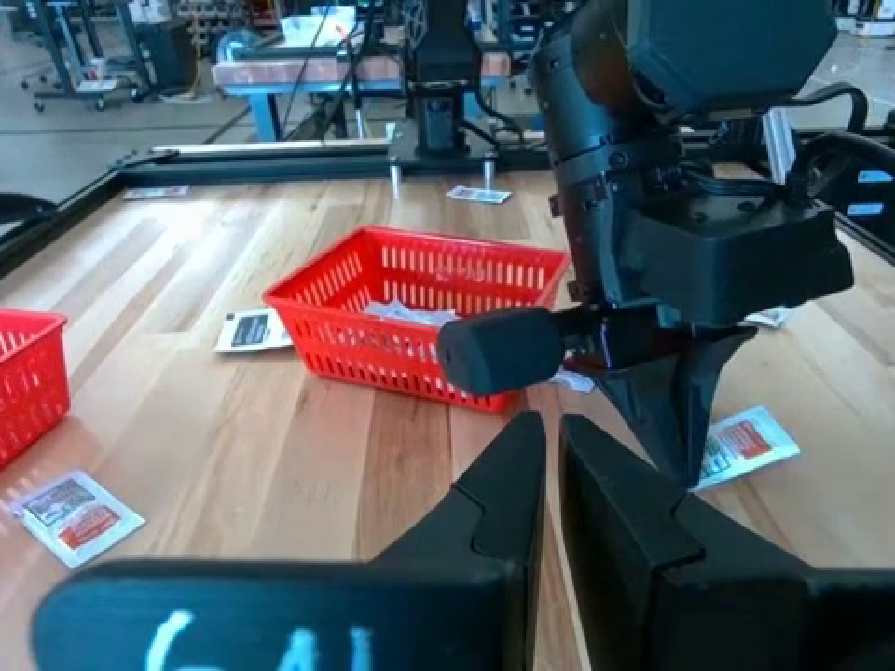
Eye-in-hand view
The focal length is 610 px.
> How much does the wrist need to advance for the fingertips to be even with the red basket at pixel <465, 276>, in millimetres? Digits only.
305
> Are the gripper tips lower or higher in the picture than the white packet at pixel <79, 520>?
higher
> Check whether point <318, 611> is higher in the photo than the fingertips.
no
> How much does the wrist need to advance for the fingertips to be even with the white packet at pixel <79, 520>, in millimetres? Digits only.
133
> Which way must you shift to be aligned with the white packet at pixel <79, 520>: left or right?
left
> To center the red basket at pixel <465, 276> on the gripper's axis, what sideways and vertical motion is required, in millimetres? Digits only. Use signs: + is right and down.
-38, 44
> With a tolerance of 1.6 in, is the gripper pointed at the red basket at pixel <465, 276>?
no
